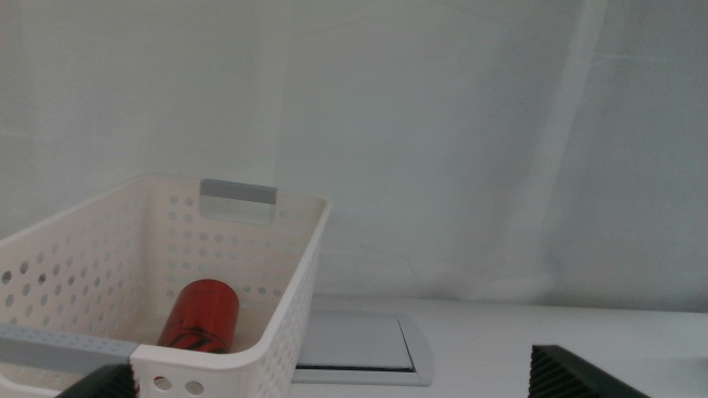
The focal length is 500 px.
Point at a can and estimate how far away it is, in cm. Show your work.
Location: (200, 315)
Edges: (172, 309), (236, 322)
Size in the image = √((236 − 172)² + (322 − 309)²) = 65 px
Actual size ≈ 5.3 cm
Distance from the camera = focal length × actual size / size in the image = 500 × 5.3 / 65 = 40.8 cm
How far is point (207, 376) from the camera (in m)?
0.23
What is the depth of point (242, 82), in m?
0.48
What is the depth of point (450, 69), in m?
0.50
